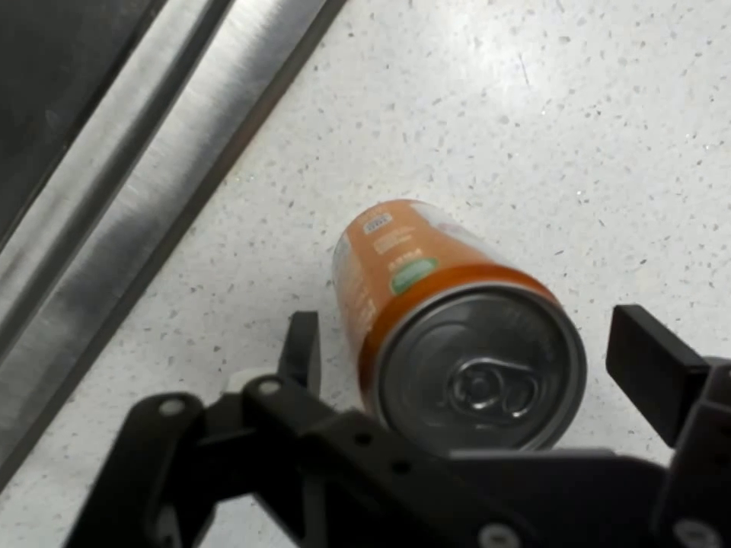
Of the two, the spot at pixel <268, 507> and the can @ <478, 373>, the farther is the can @ <478, 373>.
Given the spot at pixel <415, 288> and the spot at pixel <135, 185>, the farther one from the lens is the spot at pixel <135, 185>.
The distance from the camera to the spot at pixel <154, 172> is 20.5 centimetres.
